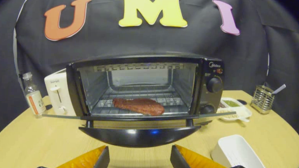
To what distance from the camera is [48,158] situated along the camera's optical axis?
6.13 inches

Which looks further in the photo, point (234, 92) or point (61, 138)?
point (234, 92)

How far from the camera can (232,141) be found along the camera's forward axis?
0.629 ft

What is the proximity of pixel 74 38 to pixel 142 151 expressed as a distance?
651 millimetres

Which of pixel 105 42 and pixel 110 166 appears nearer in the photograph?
pixel 110 166

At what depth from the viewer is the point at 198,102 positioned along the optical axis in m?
0.266

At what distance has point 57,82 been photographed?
0.972ft

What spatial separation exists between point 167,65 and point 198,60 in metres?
0.069

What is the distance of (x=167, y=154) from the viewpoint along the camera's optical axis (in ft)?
0.701

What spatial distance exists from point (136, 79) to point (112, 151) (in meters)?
0.334

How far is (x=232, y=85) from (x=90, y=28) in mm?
936

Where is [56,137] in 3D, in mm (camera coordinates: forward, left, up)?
(238, 254, -159)

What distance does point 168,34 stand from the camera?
57.8 cm

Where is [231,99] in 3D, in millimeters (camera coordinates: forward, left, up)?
(448, -355, -63)

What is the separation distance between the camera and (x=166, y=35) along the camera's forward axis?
1.894 feet

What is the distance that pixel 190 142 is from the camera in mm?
247

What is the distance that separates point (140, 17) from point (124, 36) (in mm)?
145

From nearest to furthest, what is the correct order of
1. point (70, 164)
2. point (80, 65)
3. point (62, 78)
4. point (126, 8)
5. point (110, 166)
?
point (70, 164), point (110, 166), point (80, 65), point (62, 78), point (126, 8)

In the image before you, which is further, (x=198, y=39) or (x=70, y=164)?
(x=198, y=39)

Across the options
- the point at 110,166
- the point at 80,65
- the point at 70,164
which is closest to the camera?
the point at 70,164

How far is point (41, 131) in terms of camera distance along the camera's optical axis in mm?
247

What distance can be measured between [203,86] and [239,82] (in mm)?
673

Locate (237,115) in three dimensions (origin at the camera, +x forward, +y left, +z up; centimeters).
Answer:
(33.2, -30.5, -10.7)
